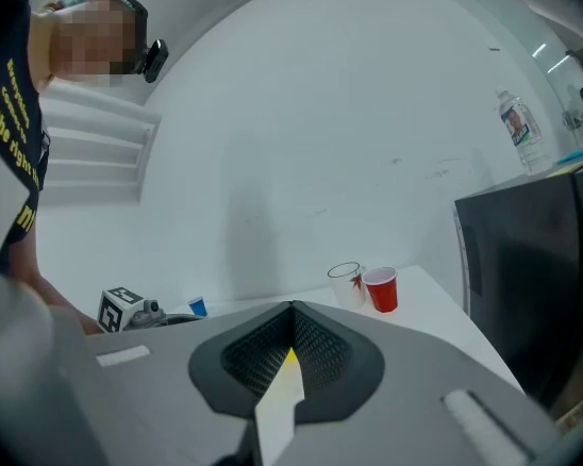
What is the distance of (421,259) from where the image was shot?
40.5 centimetres

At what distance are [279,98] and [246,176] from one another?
0.327m

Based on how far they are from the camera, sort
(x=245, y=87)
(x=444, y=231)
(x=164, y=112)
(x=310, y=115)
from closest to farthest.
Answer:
(x=444, y=231) → (x=310, y=115) → (x=245, y=87) → (x=164, y=112)

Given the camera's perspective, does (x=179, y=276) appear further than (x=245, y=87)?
Yes

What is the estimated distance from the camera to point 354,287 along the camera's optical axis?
1.073ft

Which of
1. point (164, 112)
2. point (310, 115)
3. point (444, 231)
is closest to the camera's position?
point (444, 231)

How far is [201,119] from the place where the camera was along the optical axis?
2.118ft

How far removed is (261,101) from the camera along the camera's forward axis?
20.37 inches

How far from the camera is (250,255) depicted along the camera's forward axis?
0.630 meters

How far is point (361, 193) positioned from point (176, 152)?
0.986m

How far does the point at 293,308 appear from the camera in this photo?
104 millimetres

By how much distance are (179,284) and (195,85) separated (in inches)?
48.02

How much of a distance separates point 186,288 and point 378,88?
130.9 centimetres

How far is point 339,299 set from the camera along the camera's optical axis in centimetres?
36.2

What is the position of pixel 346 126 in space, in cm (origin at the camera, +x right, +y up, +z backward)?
(17.2, 33.5, -42.8)

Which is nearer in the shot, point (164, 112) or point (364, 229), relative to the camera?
point (364, 229)

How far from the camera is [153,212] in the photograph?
36.01 inches

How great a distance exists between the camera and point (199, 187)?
2.278 ft

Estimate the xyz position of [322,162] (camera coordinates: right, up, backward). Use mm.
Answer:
(99, 224, -475)

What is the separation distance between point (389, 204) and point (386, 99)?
13.52 inches

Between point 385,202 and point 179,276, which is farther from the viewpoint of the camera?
point 179,276

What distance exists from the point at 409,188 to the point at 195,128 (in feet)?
3.230

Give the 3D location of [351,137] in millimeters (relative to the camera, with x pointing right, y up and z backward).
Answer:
(186, 293, -430)
